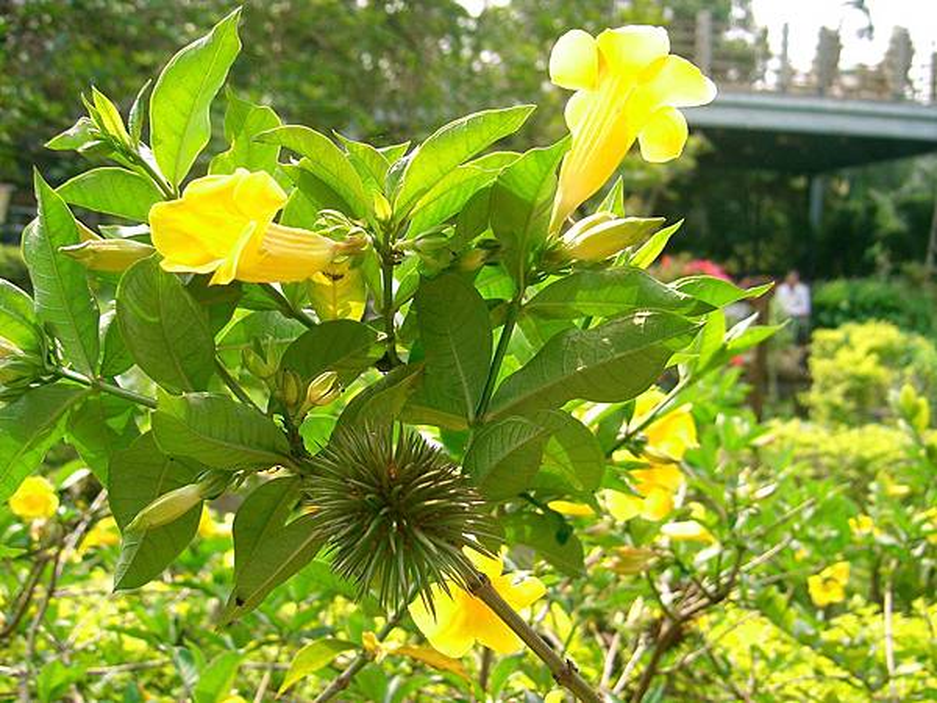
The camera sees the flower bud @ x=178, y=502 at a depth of 49.0 cm.
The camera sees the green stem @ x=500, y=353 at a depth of 51.4 cm.
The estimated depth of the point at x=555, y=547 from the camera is 60.6 cm.
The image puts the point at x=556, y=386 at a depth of 49.7 cm.
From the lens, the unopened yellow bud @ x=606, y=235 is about 50.5 cm away.
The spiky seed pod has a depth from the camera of 48.9 cm.
